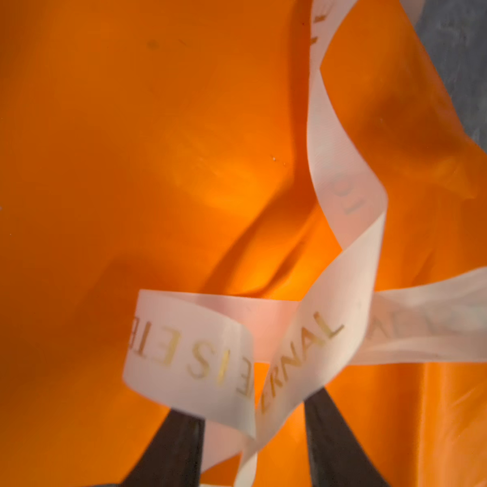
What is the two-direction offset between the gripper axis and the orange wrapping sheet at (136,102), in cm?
Move 3.5 centimetres to the left and 8.5 centimetres up.
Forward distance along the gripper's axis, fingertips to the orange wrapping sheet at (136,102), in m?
0.035 metres in the pointing direction.
